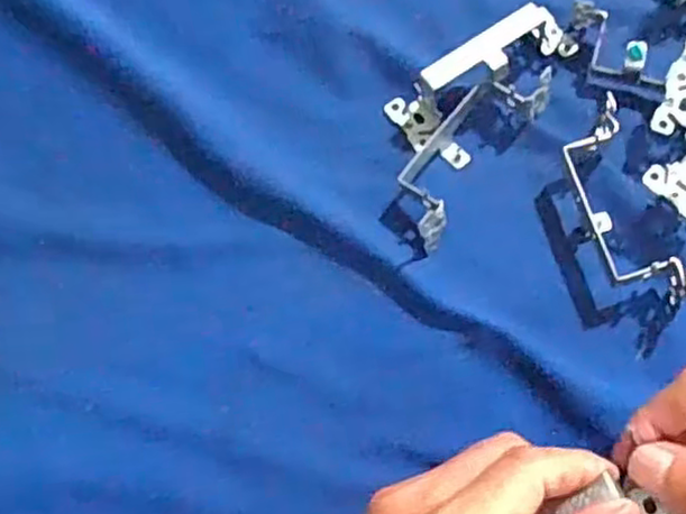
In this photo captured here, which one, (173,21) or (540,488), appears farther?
(173,21)

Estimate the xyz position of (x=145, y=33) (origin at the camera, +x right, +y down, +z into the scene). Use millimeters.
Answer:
(-100, -118, 435)

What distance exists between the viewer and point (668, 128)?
353 millimetres

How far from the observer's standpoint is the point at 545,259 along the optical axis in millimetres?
366

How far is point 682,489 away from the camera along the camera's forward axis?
0.876ft

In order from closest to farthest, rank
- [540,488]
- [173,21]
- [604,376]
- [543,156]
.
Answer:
[540,488] < [604,376] < [543,156] < [173,21]

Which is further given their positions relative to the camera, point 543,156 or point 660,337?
point 543,156

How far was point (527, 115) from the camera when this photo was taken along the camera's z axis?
1.275 feet

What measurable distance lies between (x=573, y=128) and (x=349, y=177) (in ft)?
0.38

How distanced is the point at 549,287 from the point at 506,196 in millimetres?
53

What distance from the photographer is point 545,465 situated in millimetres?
264

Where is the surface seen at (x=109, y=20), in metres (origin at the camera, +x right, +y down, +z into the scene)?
(-0.120, -0.126, 0.441)

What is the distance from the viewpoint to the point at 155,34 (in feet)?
1.43

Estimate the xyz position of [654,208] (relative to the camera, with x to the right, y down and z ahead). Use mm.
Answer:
(151, -24, 357)

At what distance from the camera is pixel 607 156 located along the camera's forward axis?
374 mm

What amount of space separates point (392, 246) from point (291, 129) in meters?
0.08

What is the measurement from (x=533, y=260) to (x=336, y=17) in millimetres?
174

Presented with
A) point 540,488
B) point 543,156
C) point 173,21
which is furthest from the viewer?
point 173,21

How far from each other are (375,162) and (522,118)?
7.9cm

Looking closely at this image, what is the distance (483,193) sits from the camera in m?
0.38

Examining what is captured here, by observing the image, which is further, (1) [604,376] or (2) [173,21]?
(2) [173,21]

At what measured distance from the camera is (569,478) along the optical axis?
26.8 cm

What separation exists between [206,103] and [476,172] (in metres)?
0.14
